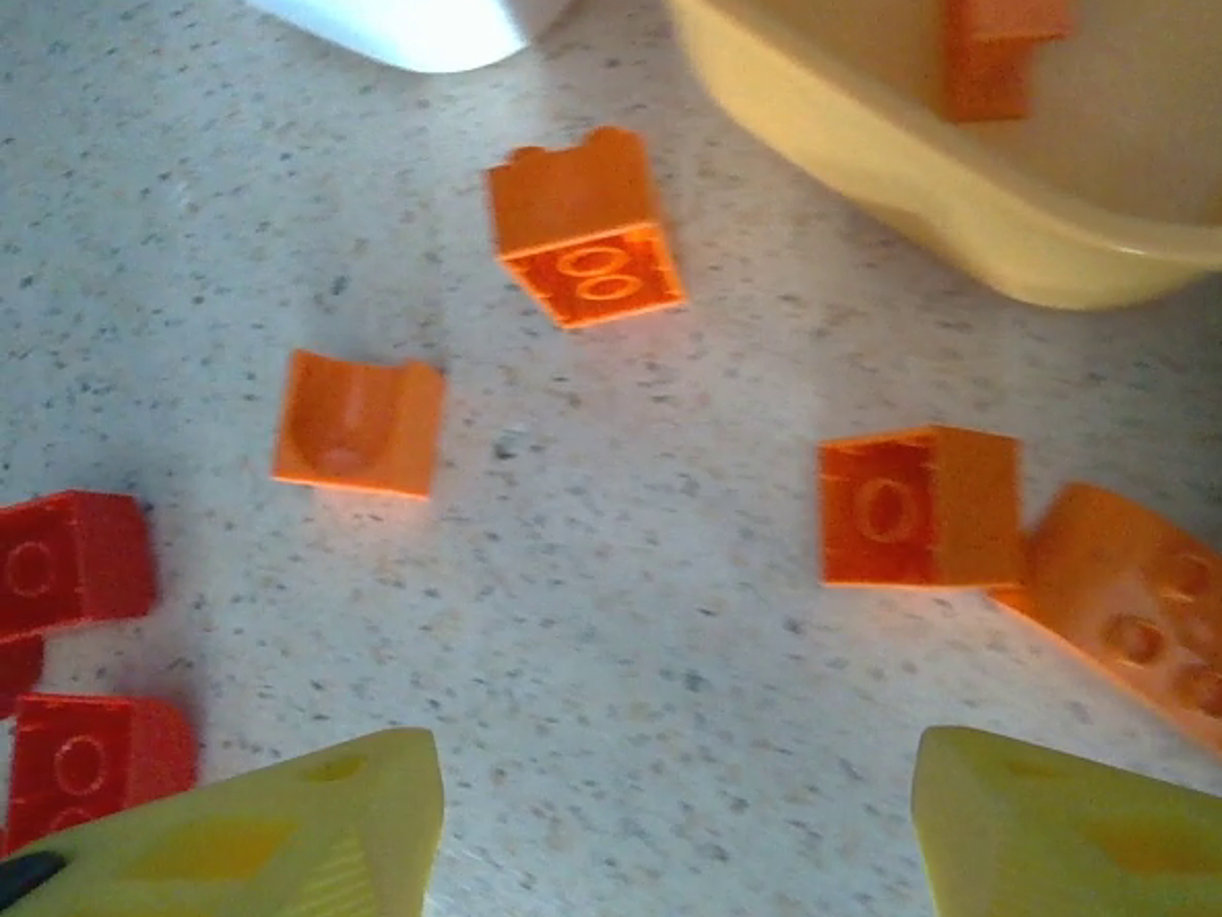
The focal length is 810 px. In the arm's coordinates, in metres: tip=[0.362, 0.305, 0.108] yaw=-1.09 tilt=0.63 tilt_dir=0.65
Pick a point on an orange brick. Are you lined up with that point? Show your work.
Orange brick: pixel (919, 502)
Spot straight below the gripper: (725, 682)
Offset right in the picture ≈ 0.041 m
Offset up in the picture ≈ 0.037 m
Picture right, in the arm's axes = (cos(yaw), sin(yaw)) = (cos(-1.09), sin(-1.09)) = (0.462, -0.887)
Picture up, in the arm's axes = (-sin(yaw), cos(yaw)) = (0.887, 0.462)
Move = offset right * picture right + offset up * picture up = 0.041 * (0.462, -0.887) + 0.037 * (0.887, 0.462) = (0.052, -0.019) m
Target = tip + move = (0.362, 0.305) + (0.052, -0.019) = (0.414, 0.286) m
Length of the move = sqrt(0.052^2 + (-0.019)^2) = 0.055 m
Lined up (within 0.02 m)? 0.055 >= 0.02, so no
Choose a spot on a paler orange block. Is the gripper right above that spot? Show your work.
Paler orange block: pixel (1181, 626)
Spot straight below the gripper: (725, 682)
Offset right in the picture ≈ 0.090 m
Offset up in the picture ≈ 0.012 m
Picture right, in the arm's axes = (cos(yaw), sin(yaw)) = (cos(-1.09), sin(-1.09)) = (0.462, -0.887)
Picture up, in the arm's axes = (-sin(yaw), cos(yaw)) = (0.887, 0.462)
Move = offset right * picture right + offset up * picture up = 0.090 * (0.462, -0.887) + 0.012 * (0.887, 0.462) = (0.052, -0.074) m
Target = tip + move = (0.362, 0.305) + (0.052, -0.074) = (0.414, 0.231) m
Length of the move = sqrt(0.052^2 + (-0.074)^2) = 0.090 m
Lined up (within 0.02 m)? 0.090 >= 0.02, so no
